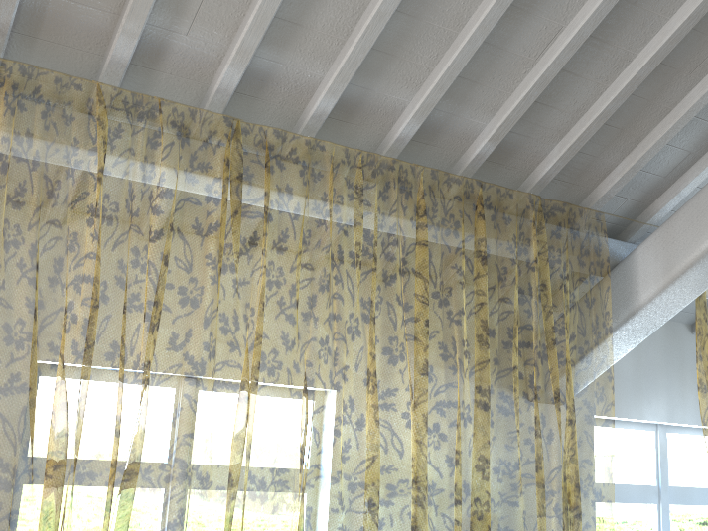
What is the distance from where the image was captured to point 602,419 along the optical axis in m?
9.74

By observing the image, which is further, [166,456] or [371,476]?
[371,476]

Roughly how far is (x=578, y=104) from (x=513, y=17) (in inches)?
26.7

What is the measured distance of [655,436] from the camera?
5.86 m

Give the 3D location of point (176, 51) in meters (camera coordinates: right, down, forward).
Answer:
(-0.70, -0.84, 3.47)

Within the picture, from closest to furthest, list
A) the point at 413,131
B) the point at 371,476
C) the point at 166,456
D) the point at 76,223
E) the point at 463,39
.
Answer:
the point at 463,39, the point at 413,131, the point at 166,456, the point at 76,223, the point at 371,476

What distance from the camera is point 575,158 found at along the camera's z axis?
4.38 meters

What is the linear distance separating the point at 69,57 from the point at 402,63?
1.33 metres

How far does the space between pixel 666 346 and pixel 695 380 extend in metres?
0.34

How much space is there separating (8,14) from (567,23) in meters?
2.19

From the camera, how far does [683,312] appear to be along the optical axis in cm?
586

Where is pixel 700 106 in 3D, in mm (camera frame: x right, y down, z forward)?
(1665, -763, 4128)

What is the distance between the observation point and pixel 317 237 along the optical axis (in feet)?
31.3

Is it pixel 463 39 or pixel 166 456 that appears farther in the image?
pixel 166 456

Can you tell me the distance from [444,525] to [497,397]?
1474 mm

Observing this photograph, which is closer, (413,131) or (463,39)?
(463,39)

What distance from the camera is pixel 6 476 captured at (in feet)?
27.4

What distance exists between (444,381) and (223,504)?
2535 mm

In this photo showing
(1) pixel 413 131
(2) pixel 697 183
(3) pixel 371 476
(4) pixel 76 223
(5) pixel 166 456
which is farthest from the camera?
(3) pixel 371 476

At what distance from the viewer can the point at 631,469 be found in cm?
572

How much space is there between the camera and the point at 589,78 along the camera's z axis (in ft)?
13.0

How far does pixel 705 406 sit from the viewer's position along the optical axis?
12.9 m

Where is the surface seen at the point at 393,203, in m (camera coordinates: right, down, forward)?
(0.43, -0.66, 9.39)
